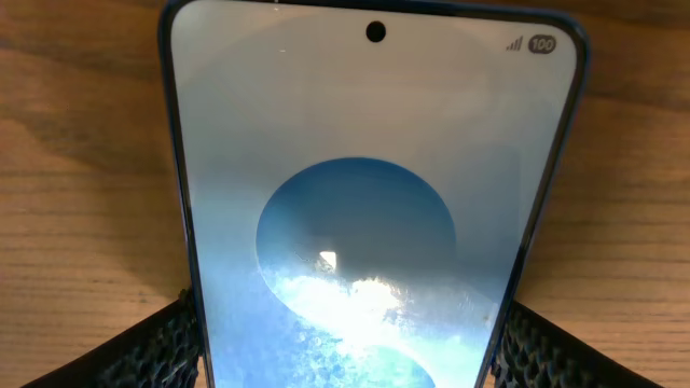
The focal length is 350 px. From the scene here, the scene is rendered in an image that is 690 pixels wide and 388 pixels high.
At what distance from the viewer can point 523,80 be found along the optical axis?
6.3cm

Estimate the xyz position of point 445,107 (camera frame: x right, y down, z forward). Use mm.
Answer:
(18, -16, 65)

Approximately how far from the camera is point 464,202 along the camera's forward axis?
0.239 ft

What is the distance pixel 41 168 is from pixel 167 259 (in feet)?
0.111

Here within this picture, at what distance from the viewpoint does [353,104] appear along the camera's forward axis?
0.213 feet

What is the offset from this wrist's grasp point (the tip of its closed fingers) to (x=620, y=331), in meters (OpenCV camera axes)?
(0.076, 0.004, 0.001)

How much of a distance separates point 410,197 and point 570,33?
4.3 cm

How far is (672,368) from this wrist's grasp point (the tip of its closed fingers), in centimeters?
9.7

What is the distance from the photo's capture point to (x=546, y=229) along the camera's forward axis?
0.083 meters

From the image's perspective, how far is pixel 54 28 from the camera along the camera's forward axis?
0.066 metres

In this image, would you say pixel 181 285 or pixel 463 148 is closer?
pixel 463 148

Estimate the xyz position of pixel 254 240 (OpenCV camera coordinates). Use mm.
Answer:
(-20, 10, 76)

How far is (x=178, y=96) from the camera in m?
0.065

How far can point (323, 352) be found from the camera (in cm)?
8.8

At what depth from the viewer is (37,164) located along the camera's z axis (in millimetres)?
78

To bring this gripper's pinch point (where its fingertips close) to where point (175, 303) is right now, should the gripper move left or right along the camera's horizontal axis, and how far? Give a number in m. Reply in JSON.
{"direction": "left", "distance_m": 0.042}

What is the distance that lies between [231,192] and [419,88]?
42 mm

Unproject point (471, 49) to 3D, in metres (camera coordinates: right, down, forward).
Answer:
(0.022, -0.026, 0.061)

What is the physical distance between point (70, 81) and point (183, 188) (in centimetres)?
3.1

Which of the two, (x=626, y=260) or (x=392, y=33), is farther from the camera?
(x=626, y=260)

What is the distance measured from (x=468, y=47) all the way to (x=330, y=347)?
74mm

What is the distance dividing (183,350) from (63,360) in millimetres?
46

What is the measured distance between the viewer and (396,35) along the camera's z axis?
0.199ft
